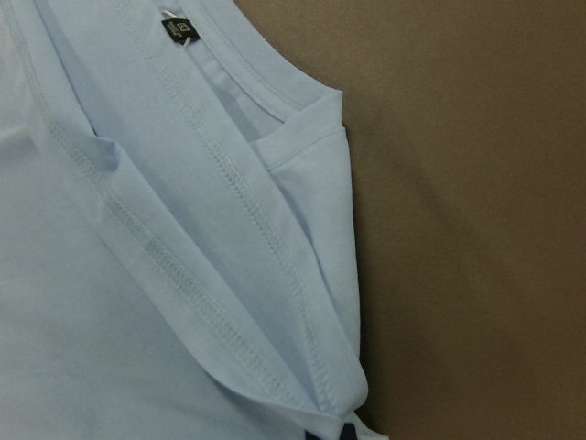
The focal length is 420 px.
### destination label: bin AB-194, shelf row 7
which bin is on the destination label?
AB-194

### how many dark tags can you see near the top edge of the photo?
just one

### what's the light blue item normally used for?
It's a garment, normally worn on the upper body.

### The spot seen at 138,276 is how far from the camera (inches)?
I'd estimate 8.2 in.

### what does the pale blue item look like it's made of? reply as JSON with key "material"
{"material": "fabric"}

